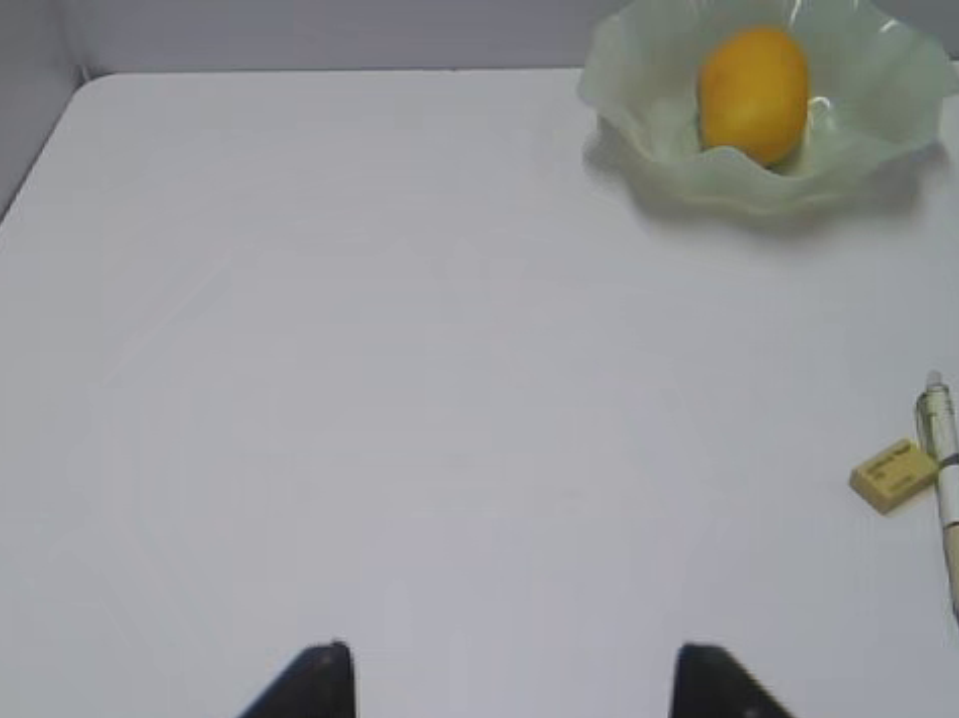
The estimate for the length of the eraser at (891, 476) is 3.4 centimeters.
A gripper closing on the eraser at (891, 476) needs an opening of about 2.3 centimeters.
